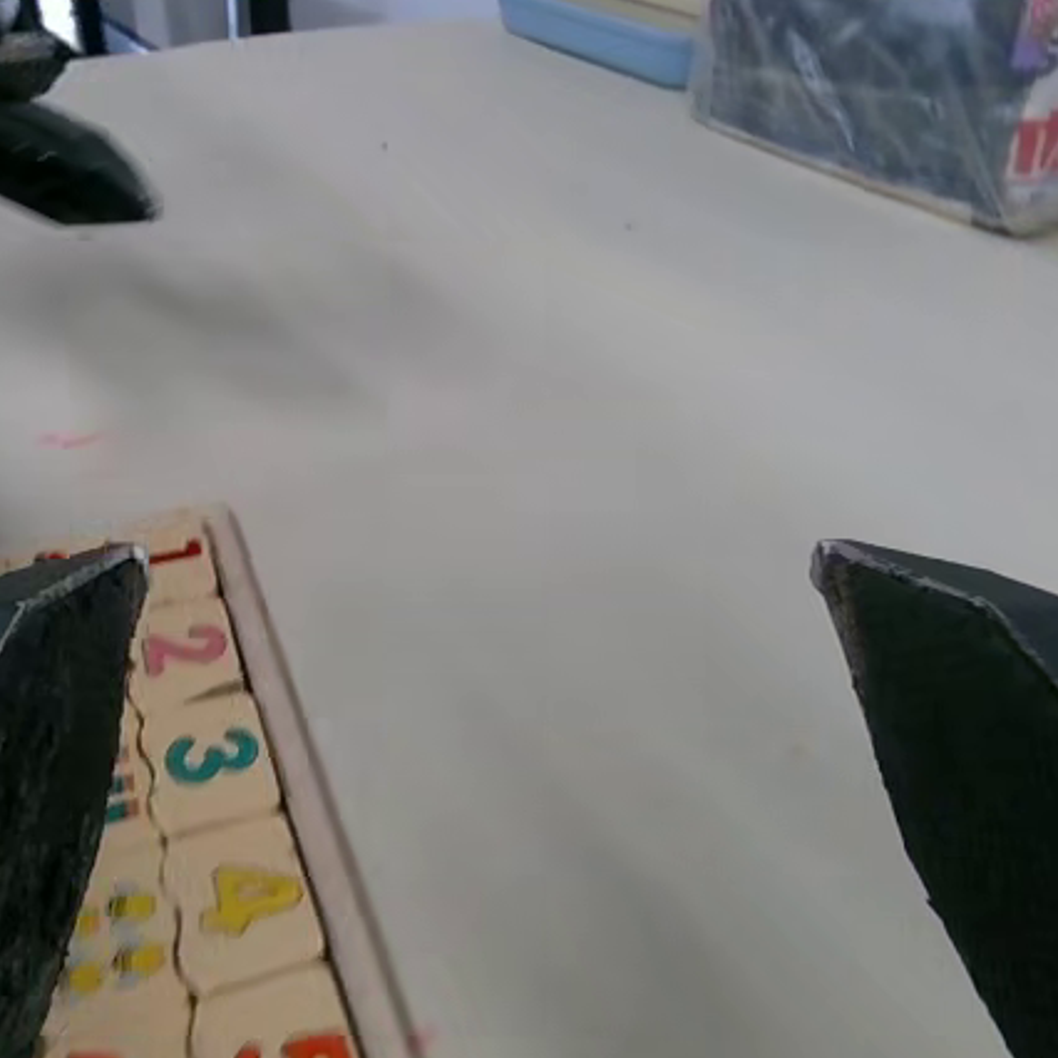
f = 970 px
<question>Give an estimate of the distance between the puzzle board at (224,989) and the small wooden tile at (234,877). Reply in plain English.</question>
<answer>Best guess: 0.9 inches.</answer>
<question>Quick check: width of the small wooden tile at (234,877)? Reply in plain English.</question>
<answer>1.0 inches, roughly.</answer>
<question>Let me know the depth of the puzzle board. Reply in plain English.</question>
<answer>Its depth is about 7.2 inches.</answer>
<question>How much distance separates the camera from the small wooden tile at (234,877)? Reply in plain English.</question>
<answer>The camera is 7.9 inches from the small wooden tile at (234,877).</answer>
